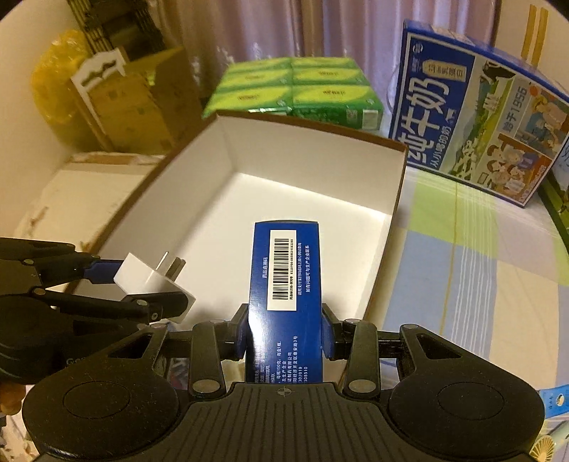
As for pixel 287,245 and pixel 356,200, the farther away is pixel 356,200.
distance from the checked cloth near 480,267 to pixel 356,200 is roughly 19.6 centimetres
The camera's distance to the box near 320,170 comes out to 32.8 centimetres.
The checked cloth near 480,267 lies at roughly 28.2 centimetres from the camera.
Seen from the camera, pixel 478,245 lies at a depth of 30.0 centimetres.
The real-world distance between the box near 320,170 and pixel 201,180 is approximately 15.7 centimetres.
The camera is separated from pixel 350,227 by 33.3 centimetres.
